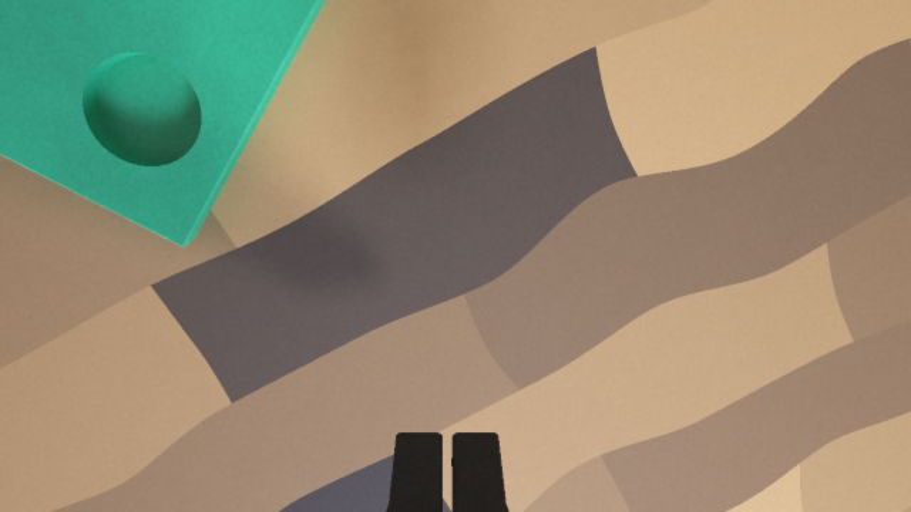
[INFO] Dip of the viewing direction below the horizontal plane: 71°
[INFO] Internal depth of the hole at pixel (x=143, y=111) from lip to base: 6 mm
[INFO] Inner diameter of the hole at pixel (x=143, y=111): 23 mm
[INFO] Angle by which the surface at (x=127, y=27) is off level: 0°
